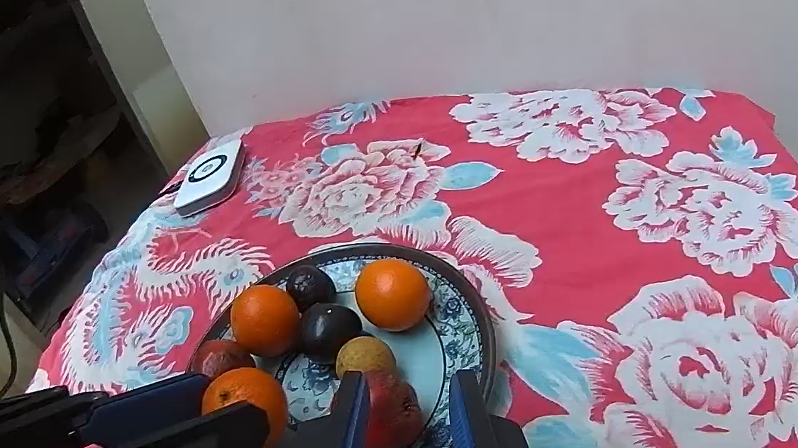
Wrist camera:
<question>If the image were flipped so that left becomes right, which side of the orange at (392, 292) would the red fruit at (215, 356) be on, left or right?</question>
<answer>Right</answer>
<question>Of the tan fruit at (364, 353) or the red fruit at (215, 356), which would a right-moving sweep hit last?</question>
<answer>The tan fruit</answer>
